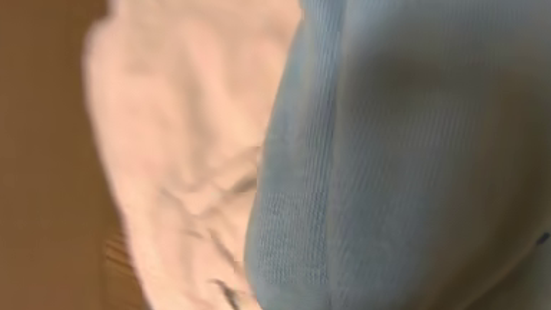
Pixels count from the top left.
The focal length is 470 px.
Prompt: Identify the one closer to the camera: the spot at pixel 231,249 or the spot at pixel 60,217.
Response: spot at pixel 231,249

Prompt: Guess how far the spot at pixel 101,264 is from the lens. (in cm) A rough figure will do. Digits only.
Response: 47

Prompt: How far is the spot at pixel 69,147 from me, looking through this camera? (in cm) A rough figure will do. Digits only.
Response: 45

Prompt: How far into the scene is the spot at pixel 175,78, counting from the camera? (in cm) A rough figure will do. Digits only.
Response: 29

Prompt: Please give distance of the spot at pixel 142,45 from the spot at pixel 69,147. (in cm) A rough figure will do. Digits only.
Response: 19

Prompt: how far is the spot at pixel 101,264 from the spot at pixel 190,174 in real life
(in cm) A rough figure will do. Digits only.
Response: 24

